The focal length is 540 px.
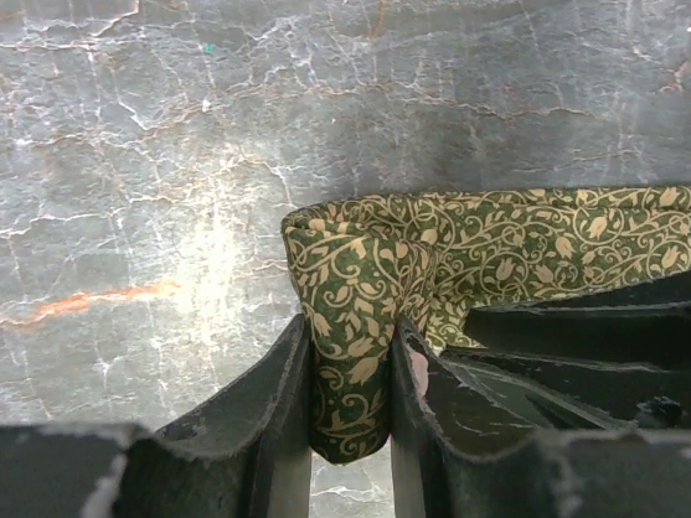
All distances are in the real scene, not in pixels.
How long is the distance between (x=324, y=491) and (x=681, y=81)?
0.200 m

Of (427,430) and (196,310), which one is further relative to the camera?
(196,310)

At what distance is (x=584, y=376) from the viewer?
123 mm

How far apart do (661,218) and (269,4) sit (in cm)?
15.3

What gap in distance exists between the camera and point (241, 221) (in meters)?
0.188

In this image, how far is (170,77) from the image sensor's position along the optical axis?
0.588 feet

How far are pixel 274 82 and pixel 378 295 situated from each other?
0.098 meters

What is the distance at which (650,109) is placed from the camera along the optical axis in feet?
0.612

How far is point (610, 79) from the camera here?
0.605 ft

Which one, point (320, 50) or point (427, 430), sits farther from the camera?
point (320, 50)

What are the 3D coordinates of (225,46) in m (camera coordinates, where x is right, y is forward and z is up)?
(-0.040, 0.178, 0.070)

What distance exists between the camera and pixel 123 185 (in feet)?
0.606

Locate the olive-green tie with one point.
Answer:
[519,247]

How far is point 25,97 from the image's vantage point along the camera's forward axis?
179 mm

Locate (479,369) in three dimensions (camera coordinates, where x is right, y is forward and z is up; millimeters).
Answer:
(36, 144, -30)

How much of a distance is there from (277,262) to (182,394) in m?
0.061

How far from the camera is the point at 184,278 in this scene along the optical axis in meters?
0.191

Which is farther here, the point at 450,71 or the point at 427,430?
the point at 450,71
